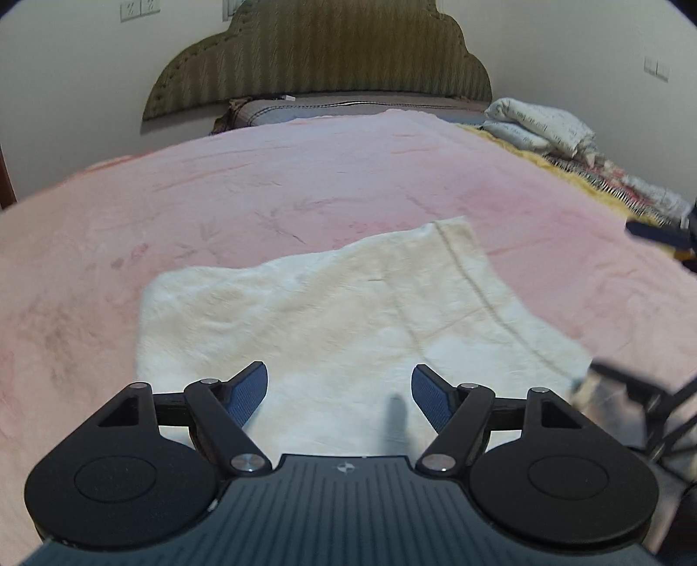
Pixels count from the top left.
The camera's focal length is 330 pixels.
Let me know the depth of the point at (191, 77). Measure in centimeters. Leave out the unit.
104.2
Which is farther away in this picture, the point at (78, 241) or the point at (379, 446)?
point at (78, 241)
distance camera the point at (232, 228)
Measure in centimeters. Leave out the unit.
34.0
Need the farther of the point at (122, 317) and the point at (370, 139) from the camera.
point at (370, 139)
